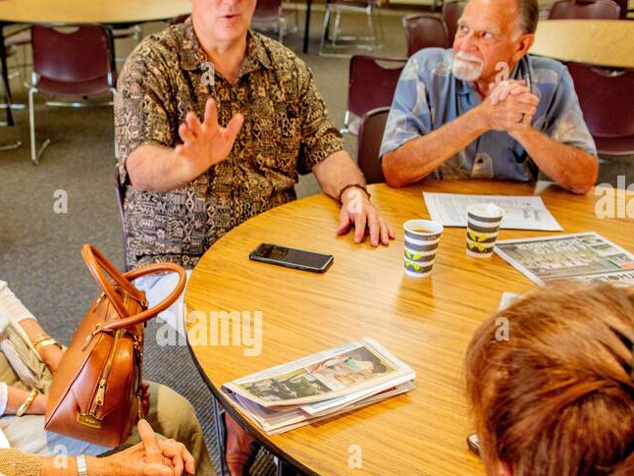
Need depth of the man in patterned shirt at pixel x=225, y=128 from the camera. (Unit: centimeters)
Depth: 192cm.
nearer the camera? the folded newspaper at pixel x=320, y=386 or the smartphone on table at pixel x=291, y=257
The folded newspaper is in front.
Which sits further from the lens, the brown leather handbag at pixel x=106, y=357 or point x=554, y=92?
Point x=554, y=92, I'd say.
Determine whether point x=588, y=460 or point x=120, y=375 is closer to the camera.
Point x=588, y=460, it seems.
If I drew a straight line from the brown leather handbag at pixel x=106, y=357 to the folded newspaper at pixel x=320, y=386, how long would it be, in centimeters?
approx 32cm
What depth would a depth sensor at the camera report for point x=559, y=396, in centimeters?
Close to 69cm.
